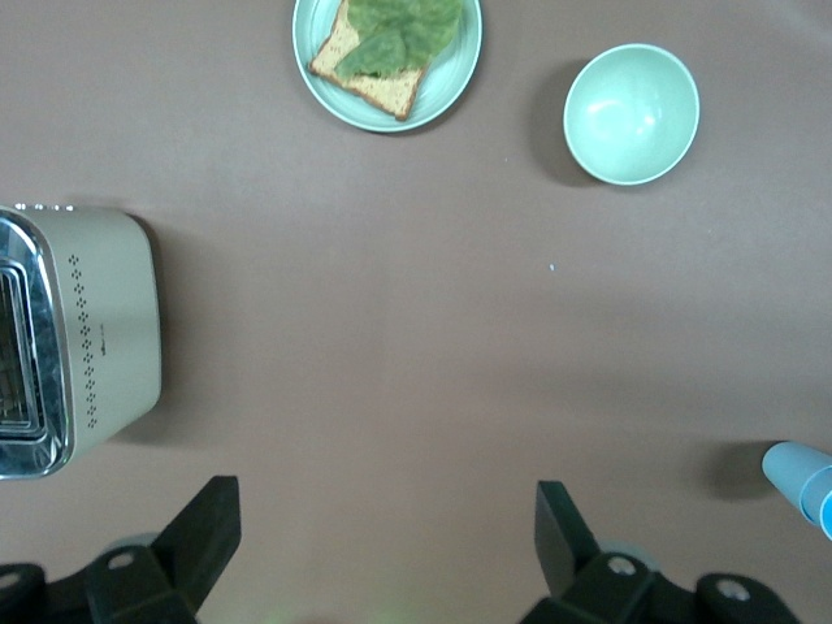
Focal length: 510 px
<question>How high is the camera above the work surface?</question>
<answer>0.589 m</answer>
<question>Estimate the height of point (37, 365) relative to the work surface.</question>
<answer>0.174 m</answer>
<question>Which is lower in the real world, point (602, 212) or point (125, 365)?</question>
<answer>point (602, 212)</answer>
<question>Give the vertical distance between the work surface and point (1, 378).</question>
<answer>0.172 m</answer>
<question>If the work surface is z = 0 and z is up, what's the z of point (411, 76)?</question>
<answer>0.023 m</answer>
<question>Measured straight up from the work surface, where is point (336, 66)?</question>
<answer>0.029 m</answer>
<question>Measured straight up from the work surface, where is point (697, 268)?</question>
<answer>0.000 m</answer>
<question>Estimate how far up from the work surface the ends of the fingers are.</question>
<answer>0.440 m</answer>
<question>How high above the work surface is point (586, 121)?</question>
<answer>0.016 m</answer>
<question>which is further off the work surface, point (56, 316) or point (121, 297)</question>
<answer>point (56, 316)</answer>
